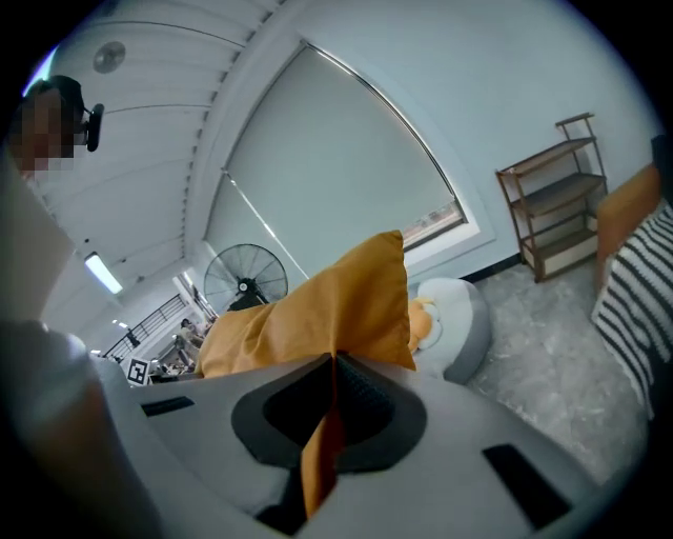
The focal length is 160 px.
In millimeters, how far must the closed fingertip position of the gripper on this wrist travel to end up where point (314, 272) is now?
1806

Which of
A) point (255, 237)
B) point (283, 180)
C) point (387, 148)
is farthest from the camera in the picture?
point (255, 237)

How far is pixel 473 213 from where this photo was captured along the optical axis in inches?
32.00

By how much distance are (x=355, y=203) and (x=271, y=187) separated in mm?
961

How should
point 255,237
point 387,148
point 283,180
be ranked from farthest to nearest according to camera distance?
point 255,237
point 283,180
point 387,148

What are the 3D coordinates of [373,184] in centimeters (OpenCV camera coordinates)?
(29.7, -70.5, 117.0)

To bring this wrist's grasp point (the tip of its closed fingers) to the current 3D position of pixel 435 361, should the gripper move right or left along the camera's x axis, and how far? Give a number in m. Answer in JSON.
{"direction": "right", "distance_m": 0.425}

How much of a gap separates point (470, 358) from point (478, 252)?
2.490 feet

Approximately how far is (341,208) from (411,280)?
34.29 inches

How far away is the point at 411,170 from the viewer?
100.3cm

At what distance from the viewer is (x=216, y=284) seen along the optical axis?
122.9cm

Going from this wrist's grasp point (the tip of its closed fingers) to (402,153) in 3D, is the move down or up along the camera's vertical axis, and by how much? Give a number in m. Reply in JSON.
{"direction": "up", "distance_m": 0.933}

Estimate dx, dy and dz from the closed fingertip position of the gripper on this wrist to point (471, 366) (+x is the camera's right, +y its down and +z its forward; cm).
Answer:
(60.3, 36.7, 40.8)

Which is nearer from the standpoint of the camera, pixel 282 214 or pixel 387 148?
pixel 387 148

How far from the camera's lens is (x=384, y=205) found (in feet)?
4.015

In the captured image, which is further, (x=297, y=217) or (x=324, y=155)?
(x=297, y=217)

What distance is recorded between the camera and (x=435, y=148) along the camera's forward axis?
2.504 ft

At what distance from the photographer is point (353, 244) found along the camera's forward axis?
4.955ft

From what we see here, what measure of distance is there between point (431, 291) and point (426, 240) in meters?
0.580

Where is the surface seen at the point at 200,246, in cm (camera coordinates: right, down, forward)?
(-274.6, -50.9, 259.6)

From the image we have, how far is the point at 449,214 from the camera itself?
1112mm

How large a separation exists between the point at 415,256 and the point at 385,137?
0.958 metres

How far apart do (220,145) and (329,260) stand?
1913mm

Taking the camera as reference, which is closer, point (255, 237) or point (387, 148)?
point (387, 148)

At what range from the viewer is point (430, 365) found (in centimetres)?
55.9

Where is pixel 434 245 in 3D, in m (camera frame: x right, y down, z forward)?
(0.773, -0.208, 1.133)

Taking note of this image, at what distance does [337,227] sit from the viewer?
1.493 m
